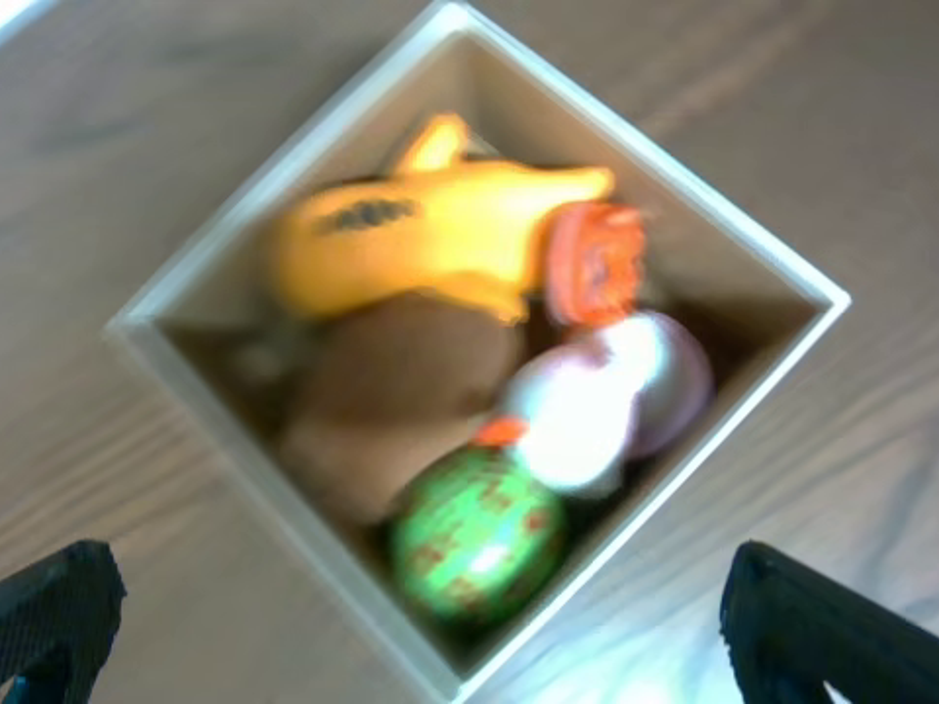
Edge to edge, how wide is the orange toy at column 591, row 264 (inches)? 1.6 inches
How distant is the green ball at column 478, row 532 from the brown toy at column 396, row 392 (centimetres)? 6.1 centimetres
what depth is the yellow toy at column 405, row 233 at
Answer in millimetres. 263 millimetres
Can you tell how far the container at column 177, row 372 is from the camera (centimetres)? 24.2 centimetres
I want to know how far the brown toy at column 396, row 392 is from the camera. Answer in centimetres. 24.8 centimetres
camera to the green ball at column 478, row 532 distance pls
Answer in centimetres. 22.9 centimetres
